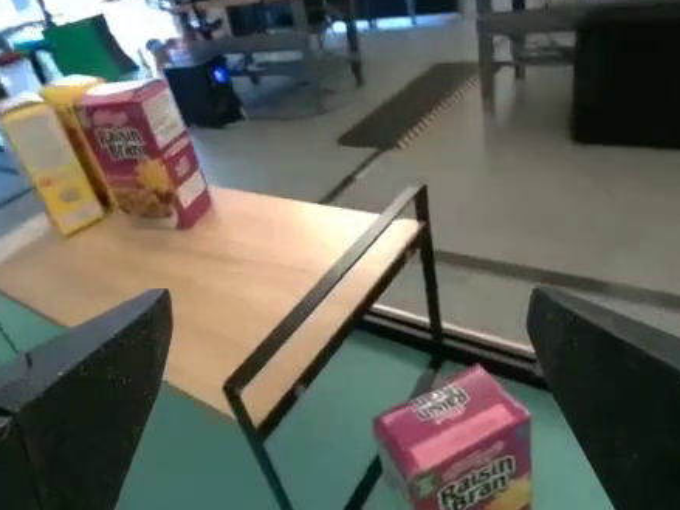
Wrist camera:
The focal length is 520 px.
Q1. In the wrist camera, up or down from the end effector centerline, how far is the pink box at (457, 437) (inches)?
A1. 5.2 inches down

Q2. How far must you still advance to be level with the pink box (inches)?
A2. 4.2 inches

Q3. The gripper must shift which way to line up with the pink box, left or right?
A3. right

